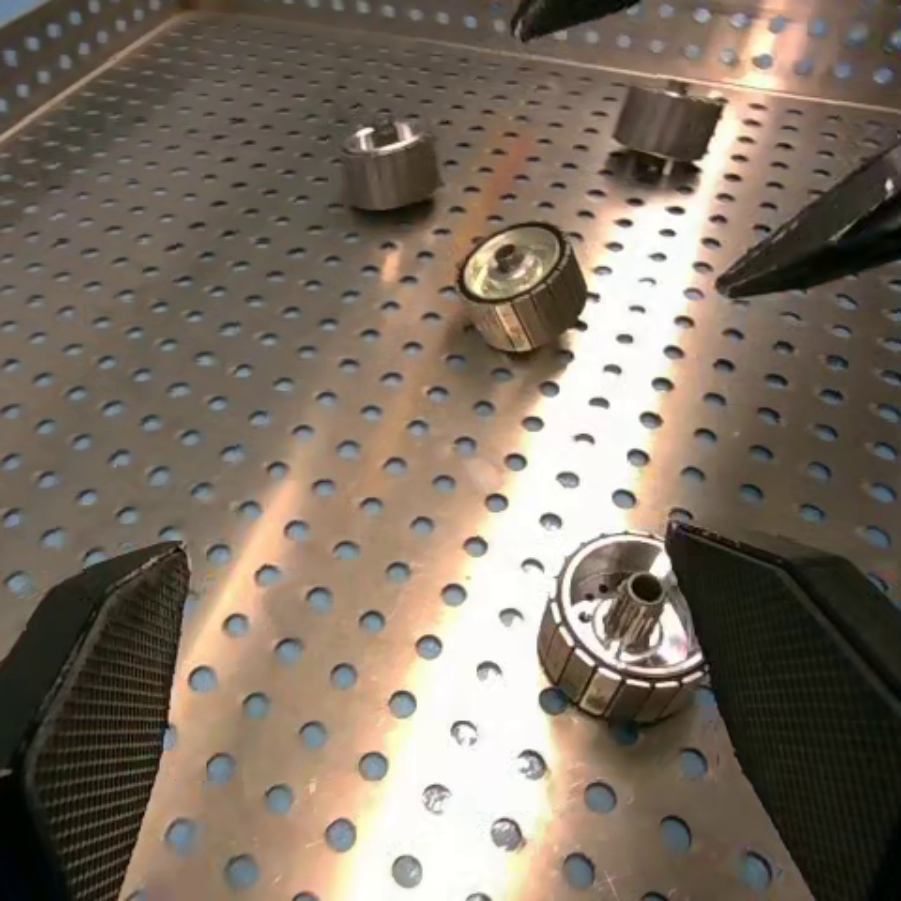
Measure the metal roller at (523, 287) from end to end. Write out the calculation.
Physical size ≈ 3.7 cm
Edge pixels: (499, 232), (547, 342)
Apparent size = sqrt((547 - 499)^2 + (342 - 232)^2) = 120 px
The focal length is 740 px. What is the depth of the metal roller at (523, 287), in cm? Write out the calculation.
Distance from the camera = focal length * physical size / apparent size = 740 * 3.7 / 120 = 22.8 cm
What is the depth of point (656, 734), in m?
0.16
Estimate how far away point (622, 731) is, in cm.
15.9
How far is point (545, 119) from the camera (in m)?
0.31
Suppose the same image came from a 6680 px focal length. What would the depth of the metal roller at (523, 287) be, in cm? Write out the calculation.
Distance from the camera = focal length * physical size / apparent size = 6680 * 3.7 / 120 = 206.0 cm
